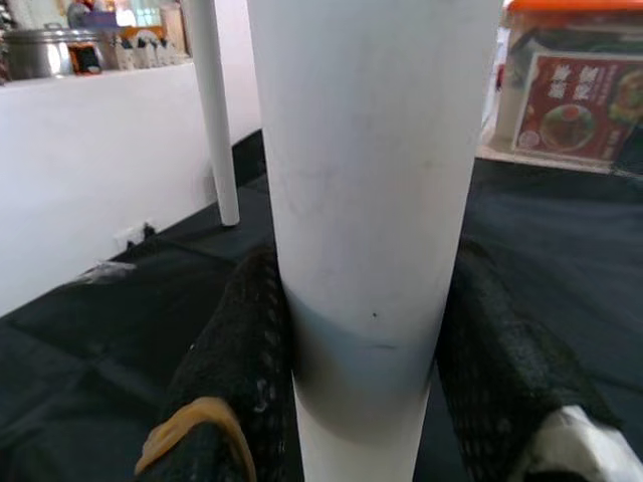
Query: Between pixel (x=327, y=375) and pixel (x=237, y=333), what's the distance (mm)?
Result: 22 mm
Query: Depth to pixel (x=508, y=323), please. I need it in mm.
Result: 62 mm
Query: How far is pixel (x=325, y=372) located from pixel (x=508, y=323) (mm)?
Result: 33 mm
